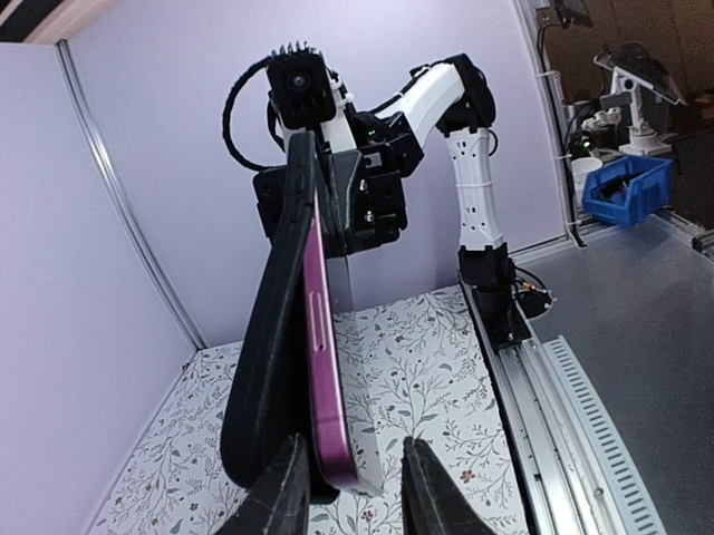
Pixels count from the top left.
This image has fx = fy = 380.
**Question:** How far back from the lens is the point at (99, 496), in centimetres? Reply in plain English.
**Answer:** In camera coordinates, the point at (99, 496) has a depth of 52.7 centimetres.

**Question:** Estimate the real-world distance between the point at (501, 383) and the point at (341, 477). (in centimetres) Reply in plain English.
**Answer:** The estimated distance from the point at (341, 477) to the point at (501, 383) is 50.3 centimetres.

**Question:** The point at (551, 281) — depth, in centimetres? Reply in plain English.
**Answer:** Relative to the camera, the point at (551, 281) sits at a depth of 69.0 centimetres.

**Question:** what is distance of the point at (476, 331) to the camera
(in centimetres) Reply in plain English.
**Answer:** In camera coordinates, the point at (476, 331) has a depth of 66.4 centimetres.

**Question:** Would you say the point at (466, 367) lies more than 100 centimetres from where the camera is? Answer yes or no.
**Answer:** No.

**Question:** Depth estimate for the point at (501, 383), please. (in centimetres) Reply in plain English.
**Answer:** The camera is separated from the point at (501, 383) by 51.3 centimetres.

